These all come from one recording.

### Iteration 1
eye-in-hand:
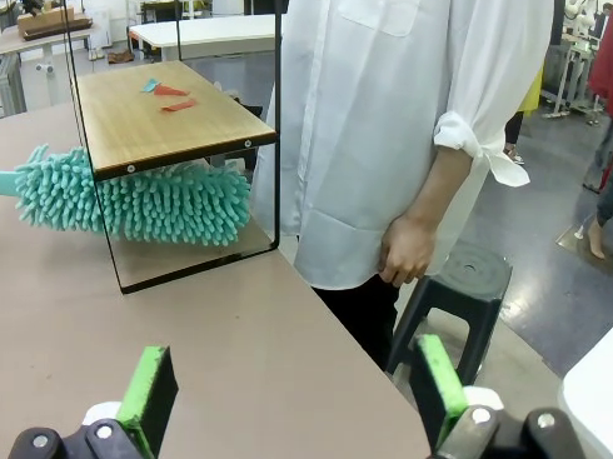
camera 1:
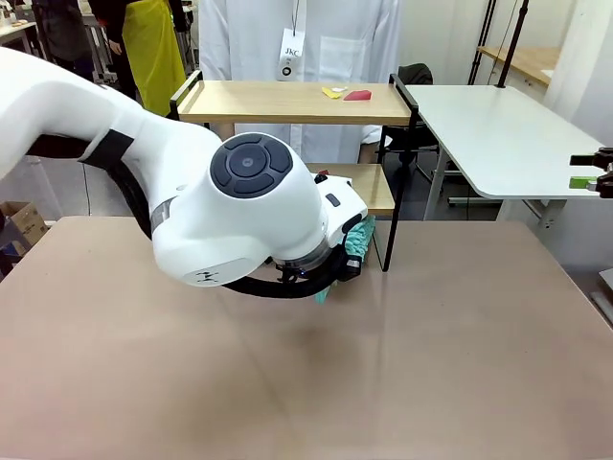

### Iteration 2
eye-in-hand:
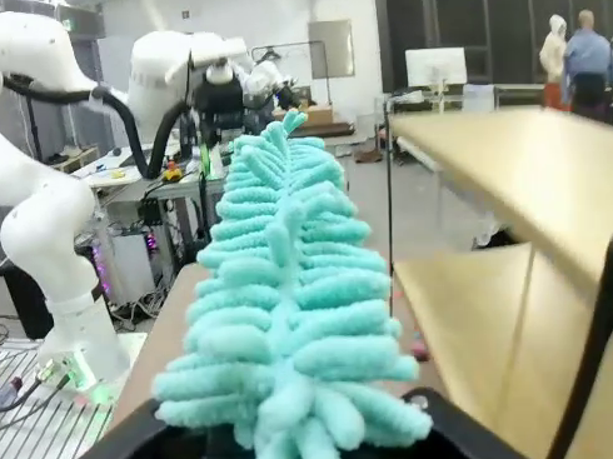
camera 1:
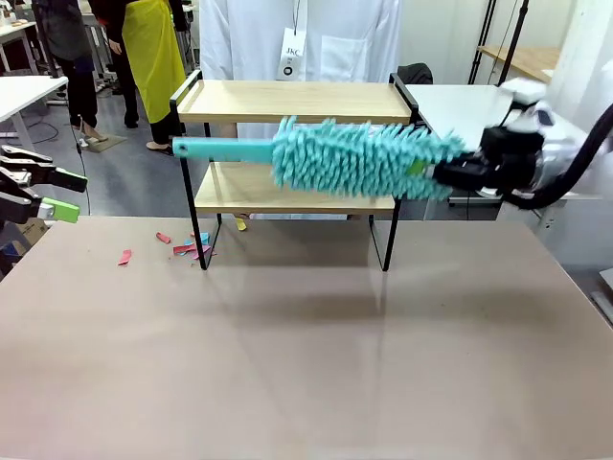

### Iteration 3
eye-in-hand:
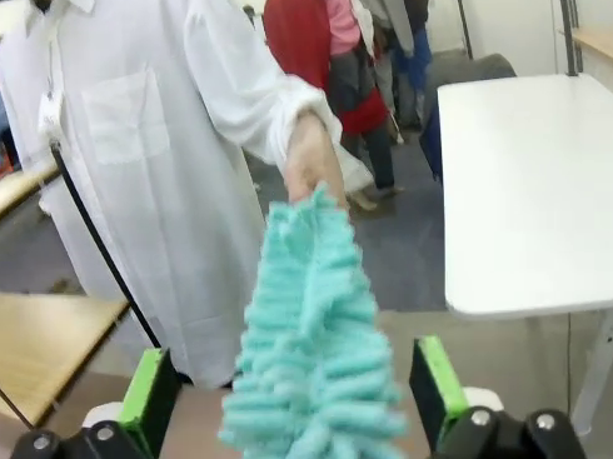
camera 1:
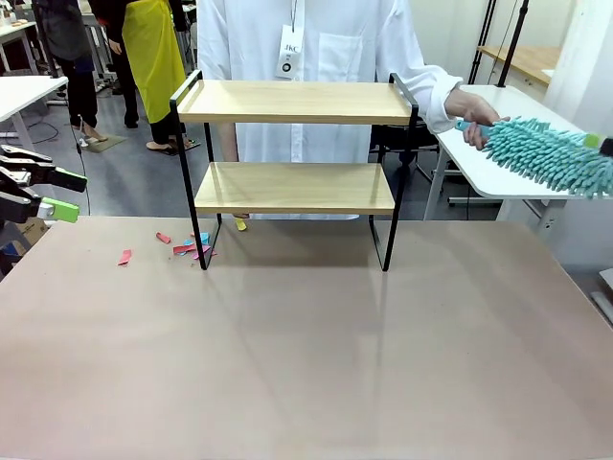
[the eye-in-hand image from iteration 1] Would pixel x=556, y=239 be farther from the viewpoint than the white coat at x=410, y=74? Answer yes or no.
yes
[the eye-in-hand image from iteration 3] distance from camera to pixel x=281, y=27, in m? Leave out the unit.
2.02
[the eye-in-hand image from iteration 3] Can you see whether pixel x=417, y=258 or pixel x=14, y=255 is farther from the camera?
pixel x=14, y=255
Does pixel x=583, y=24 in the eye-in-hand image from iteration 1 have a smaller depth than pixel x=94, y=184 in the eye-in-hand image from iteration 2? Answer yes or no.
no
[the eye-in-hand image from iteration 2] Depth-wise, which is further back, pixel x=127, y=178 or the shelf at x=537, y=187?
pixel x=127, y=178
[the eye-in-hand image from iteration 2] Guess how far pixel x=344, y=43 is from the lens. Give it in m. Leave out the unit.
5.07
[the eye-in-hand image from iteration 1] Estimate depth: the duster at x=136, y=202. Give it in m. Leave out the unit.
0.50
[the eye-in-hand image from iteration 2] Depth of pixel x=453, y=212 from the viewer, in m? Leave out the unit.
3.57
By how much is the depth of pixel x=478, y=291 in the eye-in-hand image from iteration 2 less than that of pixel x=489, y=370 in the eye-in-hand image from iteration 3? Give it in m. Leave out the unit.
0.94
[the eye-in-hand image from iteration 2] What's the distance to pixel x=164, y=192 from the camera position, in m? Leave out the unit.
2.12
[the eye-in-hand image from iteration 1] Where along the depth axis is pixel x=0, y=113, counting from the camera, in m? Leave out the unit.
2.15
